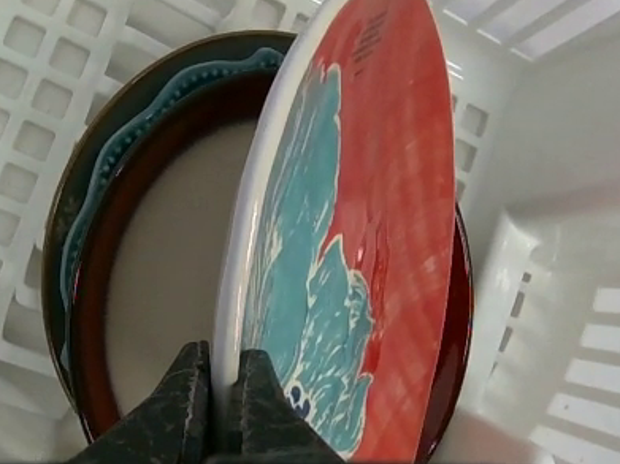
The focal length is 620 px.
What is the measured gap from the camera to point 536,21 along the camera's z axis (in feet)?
1.073

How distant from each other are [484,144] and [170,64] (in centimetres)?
20.0

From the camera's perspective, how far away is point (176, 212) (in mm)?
227

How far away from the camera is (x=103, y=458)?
77 mm

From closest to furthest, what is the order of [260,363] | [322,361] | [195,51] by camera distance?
[260,363] < [322,361] < [195,51]

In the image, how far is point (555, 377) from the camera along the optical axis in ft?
1.159

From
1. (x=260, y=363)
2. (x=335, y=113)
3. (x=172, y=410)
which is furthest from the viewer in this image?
(x=335, y=113)

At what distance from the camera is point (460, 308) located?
11.58 inches

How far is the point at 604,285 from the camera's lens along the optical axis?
0.357 m

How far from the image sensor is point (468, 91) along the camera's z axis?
370 millimetres

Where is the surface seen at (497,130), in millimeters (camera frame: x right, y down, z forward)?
(106, -57, 372)

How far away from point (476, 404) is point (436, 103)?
0.170 metres

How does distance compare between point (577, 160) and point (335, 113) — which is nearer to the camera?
point (335, 113)

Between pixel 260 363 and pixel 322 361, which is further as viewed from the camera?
pixel 322 361

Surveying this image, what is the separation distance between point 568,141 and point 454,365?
4.93 inches

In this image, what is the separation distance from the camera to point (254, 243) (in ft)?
0.420

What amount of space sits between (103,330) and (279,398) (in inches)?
5.07

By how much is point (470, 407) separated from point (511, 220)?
3.95 inches

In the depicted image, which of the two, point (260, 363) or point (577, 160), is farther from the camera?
point (577, 160)

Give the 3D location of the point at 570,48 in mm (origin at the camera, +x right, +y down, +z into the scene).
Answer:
(131, -92, 338)

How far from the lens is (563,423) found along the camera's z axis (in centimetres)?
33.3

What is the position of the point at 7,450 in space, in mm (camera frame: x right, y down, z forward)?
(-139, 100, 266)

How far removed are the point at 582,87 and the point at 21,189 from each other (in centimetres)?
27.9
